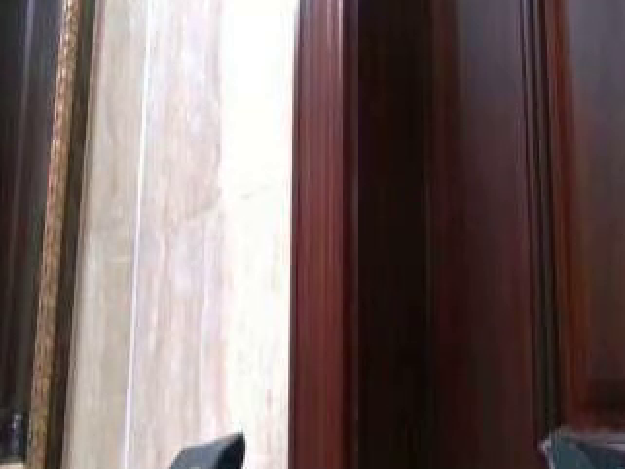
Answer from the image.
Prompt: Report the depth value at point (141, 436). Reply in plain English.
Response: Around 0.848 m.

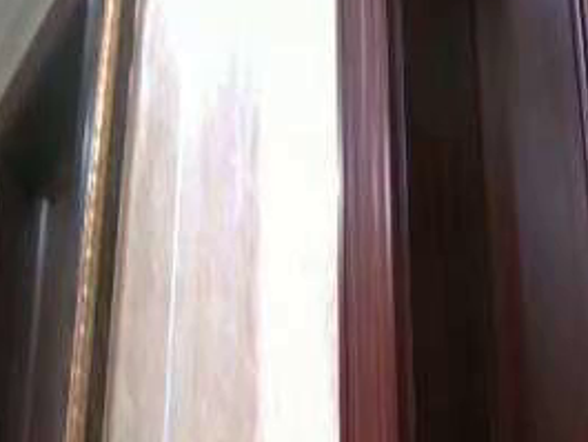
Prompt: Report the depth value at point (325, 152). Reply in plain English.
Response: Around 0.785 m.

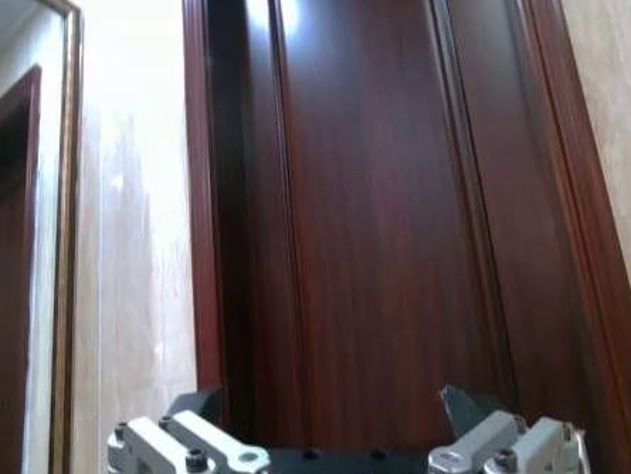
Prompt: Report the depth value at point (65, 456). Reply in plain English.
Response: Around 1.108 m.

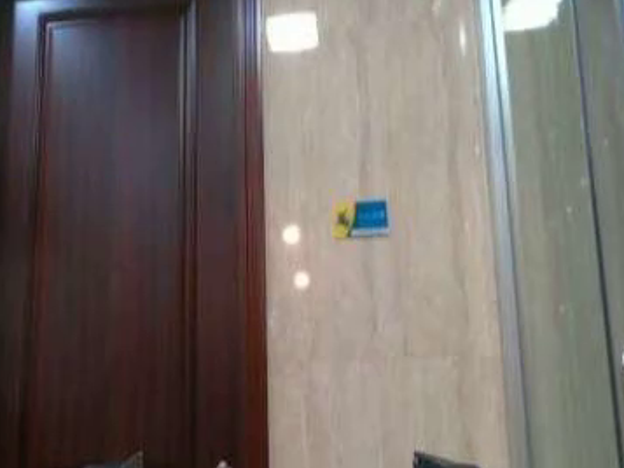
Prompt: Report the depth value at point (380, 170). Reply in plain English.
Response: Around 1.341 m.

